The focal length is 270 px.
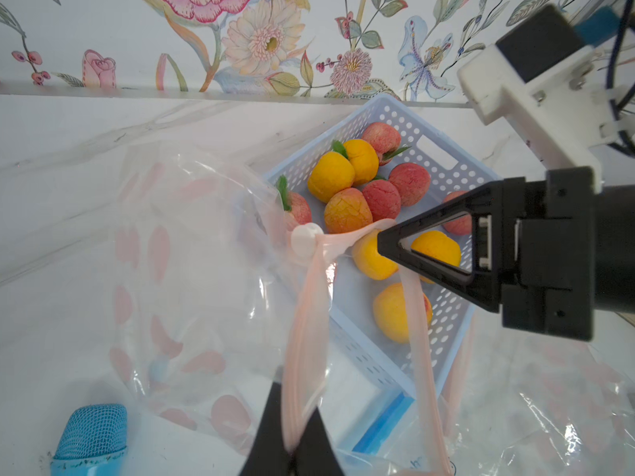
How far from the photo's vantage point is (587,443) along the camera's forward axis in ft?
1.18

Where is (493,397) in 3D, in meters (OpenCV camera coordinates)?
(0.207, 0.179, 0.348)

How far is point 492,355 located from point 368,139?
322 mm

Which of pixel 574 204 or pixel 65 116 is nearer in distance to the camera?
pixel 574 204

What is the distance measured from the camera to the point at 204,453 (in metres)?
0.23

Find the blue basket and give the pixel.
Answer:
(366, 357)

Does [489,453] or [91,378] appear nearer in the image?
[91,378]

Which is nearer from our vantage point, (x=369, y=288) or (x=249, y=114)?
(x=369, y=288)

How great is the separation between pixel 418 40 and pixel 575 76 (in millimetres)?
505

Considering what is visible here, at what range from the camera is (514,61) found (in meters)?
0.14

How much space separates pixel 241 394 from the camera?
26.3 centimetres

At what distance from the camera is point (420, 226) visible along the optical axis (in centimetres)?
16.8

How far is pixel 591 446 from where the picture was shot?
360 millimetres

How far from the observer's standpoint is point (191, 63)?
0.41 meters

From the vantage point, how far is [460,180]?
0.44 meters

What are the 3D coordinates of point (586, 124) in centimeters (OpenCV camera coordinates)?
(13.3, -5.3, 14.7)

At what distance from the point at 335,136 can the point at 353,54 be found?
24.8 cm

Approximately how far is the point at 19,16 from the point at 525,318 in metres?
0.58

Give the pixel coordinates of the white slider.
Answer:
(304, 242)

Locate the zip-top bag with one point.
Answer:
(201,268)
